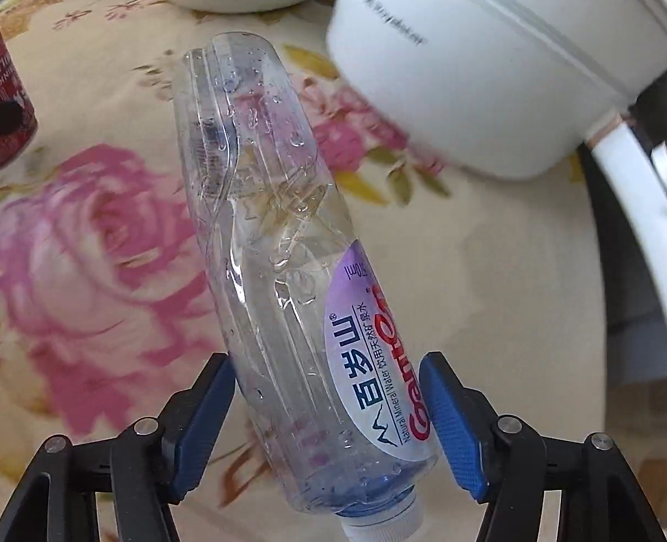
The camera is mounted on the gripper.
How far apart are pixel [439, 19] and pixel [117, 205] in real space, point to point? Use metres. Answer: 0.178
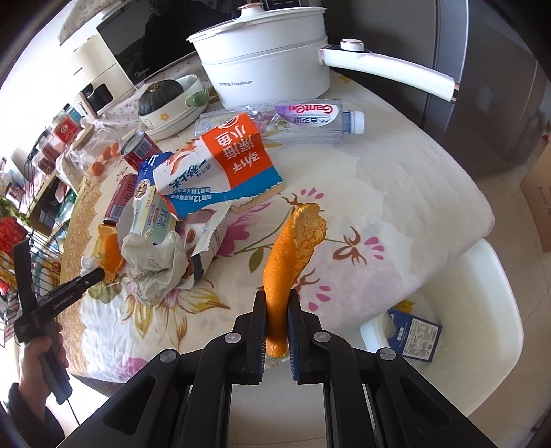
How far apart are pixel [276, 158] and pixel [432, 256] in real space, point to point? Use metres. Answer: 0.219
